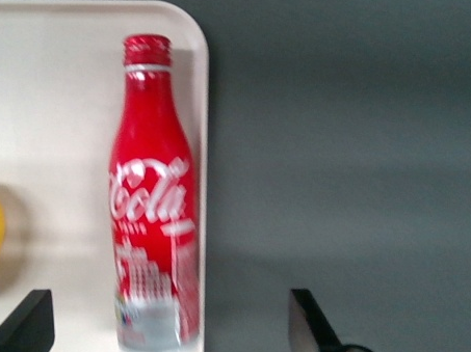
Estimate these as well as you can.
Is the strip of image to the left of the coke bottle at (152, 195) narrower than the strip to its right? yes
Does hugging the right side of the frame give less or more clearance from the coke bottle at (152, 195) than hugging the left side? more
